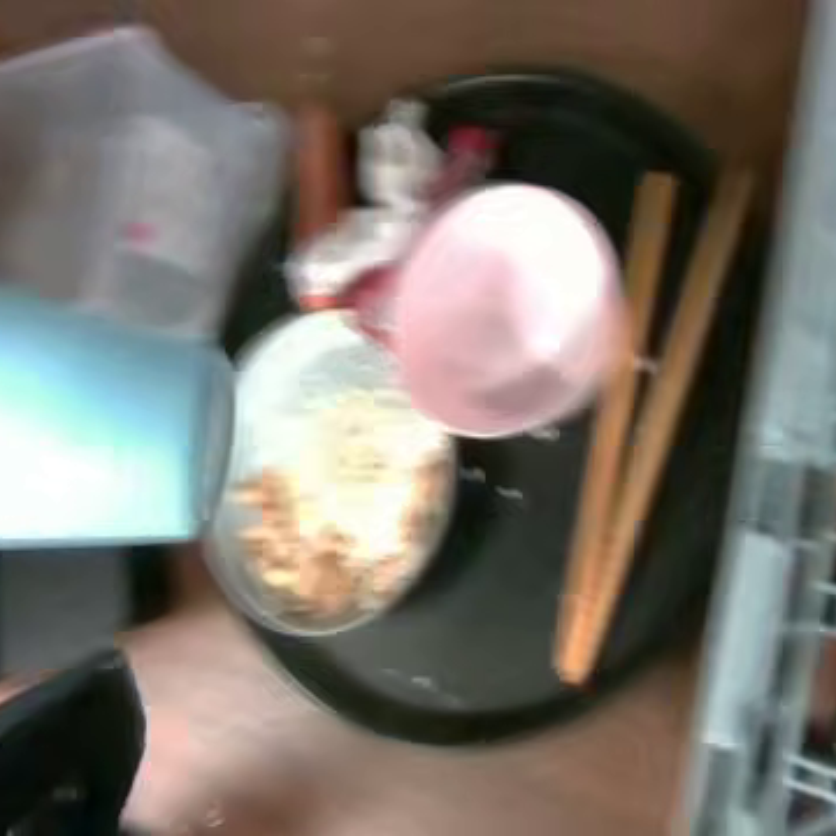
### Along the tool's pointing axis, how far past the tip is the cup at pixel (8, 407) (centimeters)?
12.1 centimeters.

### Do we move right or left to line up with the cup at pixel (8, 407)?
Left.

